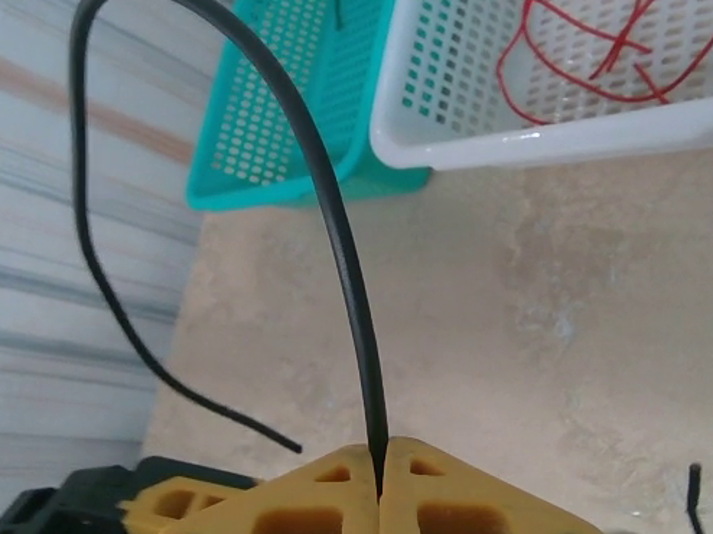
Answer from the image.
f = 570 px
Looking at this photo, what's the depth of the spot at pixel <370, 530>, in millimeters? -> around 66 millimeters
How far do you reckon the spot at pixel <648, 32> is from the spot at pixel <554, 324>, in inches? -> around 7.7 inches
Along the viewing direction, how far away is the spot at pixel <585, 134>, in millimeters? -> around 254 millimeters
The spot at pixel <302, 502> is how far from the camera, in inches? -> around 2.9 inches
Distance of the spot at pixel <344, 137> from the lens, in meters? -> around 0.571 meters
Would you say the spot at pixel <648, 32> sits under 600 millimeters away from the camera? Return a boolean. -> true
